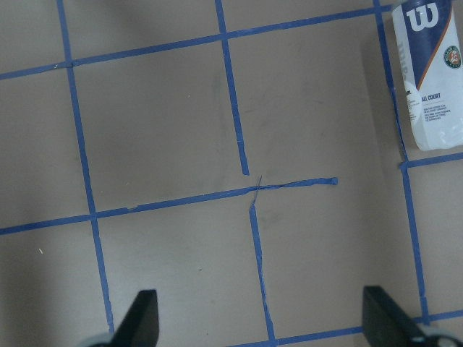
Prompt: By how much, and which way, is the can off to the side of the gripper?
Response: right by 0.242 m

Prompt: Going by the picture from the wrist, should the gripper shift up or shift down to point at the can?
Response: up

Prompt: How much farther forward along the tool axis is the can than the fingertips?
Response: about 0.303 m

